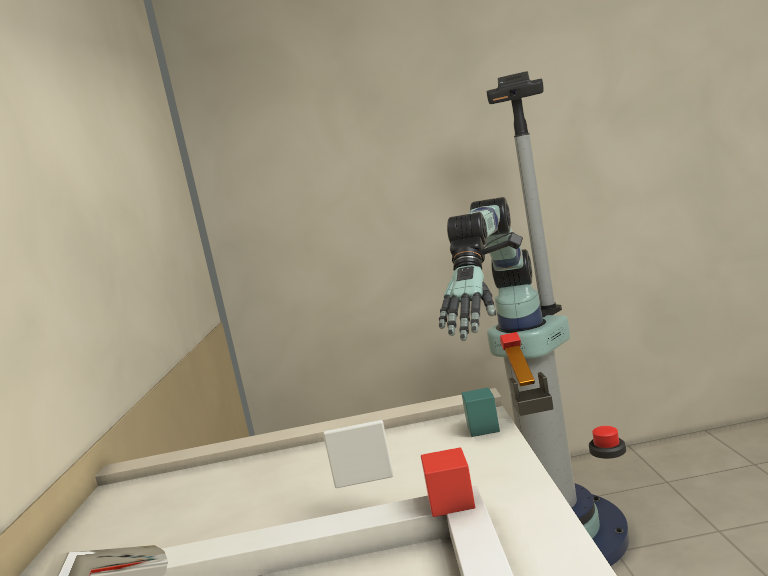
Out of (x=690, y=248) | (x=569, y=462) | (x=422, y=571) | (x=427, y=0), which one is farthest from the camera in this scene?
(x=690, y=248)

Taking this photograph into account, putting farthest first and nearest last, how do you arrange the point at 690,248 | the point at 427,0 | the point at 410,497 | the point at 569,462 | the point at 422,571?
1. the point at 690,248
2. the point at 427,0
3. the point at 569,462
4. the point at 410,497
5. the point at 422,571

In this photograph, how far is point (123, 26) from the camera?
1.836 metres

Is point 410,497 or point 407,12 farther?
point 407,12

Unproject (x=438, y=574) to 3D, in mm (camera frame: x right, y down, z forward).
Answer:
(63, 329, 711)

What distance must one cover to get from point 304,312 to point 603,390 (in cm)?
134.3

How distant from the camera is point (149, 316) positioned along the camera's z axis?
1593mm

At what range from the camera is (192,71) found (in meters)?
2.425

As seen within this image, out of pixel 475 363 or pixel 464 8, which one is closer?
pixel 464 8

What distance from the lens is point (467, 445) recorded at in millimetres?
1028

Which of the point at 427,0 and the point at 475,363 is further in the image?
the point at 475,363

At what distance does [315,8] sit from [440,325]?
173.2cm

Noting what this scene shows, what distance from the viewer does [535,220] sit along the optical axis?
2.115 m

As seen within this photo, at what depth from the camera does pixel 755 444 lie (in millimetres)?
2552

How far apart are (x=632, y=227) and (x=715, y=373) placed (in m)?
0.761

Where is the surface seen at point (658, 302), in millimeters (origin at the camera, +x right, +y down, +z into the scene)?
(1177, 62, 2651)

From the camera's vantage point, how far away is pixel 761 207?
2.605 m

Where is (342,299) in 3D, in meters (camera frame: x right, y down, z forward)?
(-0.174, 0.048, 2.591)

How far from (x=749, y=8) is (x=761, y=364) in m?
1.488

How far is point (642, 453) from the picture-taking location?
8.713ft

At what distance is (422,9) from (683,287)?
1.586 meters

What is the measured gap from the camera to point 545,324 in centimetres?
200.3

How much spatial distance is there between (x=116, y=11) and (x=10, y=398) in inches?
51.41
